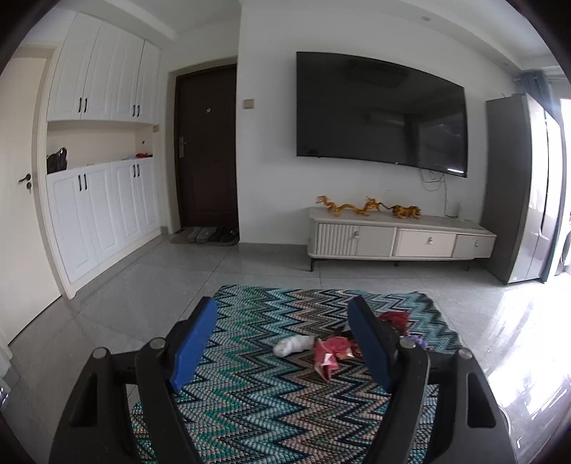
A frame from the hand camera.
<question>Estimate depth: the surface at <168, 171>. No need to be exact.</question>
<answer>It's 223 cm away.</answer>
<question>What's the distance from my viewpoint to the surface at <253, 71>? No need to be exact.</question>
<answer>Roughly 139 cm from the viewpoint.</answer>
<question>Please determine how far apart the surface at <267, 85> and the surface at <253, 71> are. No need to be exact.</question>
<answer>Estimated: 19 cm.</answer>
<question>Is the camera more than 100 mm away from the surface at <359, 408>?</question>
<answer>yes</answer>
